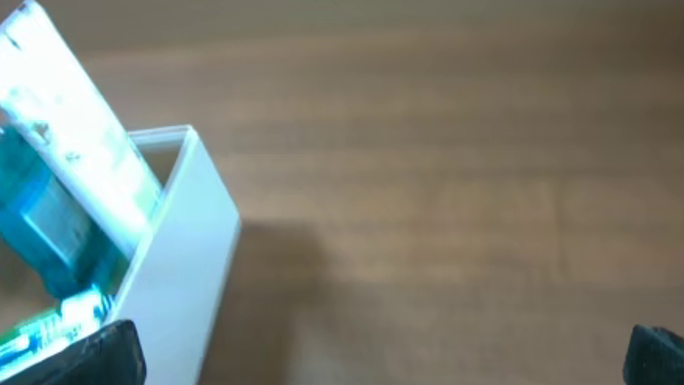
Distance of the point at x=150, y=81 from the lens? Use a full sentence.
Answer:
The z-distance from the camera to the point at x=150, y=81 is 66.3 centimetres.
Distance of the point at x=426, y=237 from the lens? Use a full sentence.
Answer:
The z-distance from the camera to the point at x=426, y=237 is 39.6 centimetres.
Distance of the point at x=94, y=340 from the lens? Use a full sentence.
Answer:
The z-distance from the camera to the point at x=94, y=340 is 8.7 centimetres.
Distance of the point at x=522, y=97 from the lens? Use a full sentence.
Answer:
The z-distance from the camera to the point at x=522, y=97 is 49.1 centimetres.
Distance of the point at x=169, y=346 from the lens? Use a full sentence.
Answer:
The z-distance from the camera to the point at x=169, y=346 is 32.4 centimetres.
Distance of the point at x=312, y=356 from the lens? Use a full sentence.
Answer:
The z-distance from the camera to the point at x=312, y=356 is 34.9 centimetres.
